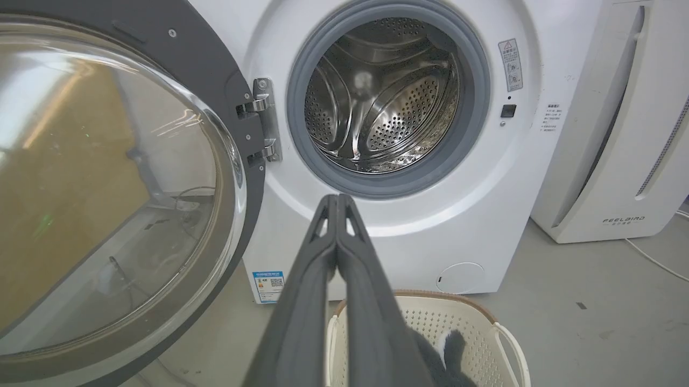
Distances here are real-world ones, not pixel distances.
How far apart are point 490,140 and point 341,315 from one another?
1.364 ft

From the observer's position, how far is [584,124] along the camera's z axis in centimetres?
67.8

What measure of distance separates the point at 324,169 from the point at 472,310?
0.384 metres

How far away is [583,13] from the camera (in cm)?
35.0

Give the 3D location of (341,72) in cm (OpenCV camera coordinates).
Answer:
(0.0, -32.9, 75.1)

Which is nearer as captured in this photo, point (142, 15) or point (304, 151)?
point (142, 15)

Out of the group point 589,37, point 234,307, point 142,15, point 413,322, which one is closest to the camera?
point 142,15

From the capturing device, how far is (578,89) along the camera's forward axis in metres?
0.683

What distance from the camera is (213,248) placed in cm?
33.6

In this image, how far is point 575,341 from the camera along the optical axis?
1.822ft

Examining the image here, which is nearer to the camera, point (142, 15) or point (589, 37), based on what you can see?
point (142, 15)

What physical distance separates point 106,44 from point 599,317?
39.99 inches

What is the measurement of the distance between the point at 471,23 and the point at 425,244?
0.407 metres

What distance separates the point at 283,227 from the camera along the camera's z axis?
52.4 cm

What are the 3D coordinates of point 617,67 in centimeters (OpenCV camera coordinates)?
(64.6, -28.2, 57.1)

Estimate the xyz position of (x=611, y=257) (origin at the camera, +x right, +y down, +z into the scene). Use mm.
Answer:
(826, 213, 758)

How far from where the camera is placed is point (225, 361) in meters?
0.559

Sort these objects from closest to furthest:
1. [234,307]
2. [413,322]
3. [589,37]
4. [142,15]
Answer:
[142,15] < [589,37] < [413,322] < [234,307]

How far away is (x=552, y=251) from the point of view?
80.1 cm

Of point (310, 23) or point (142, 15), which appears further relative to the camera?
point (310, 23)

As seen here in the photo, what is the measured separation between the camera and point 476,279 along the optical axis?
621 mm

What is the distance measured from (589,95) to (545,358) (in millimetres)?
655

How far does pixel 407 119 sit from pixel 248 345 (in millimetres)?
710
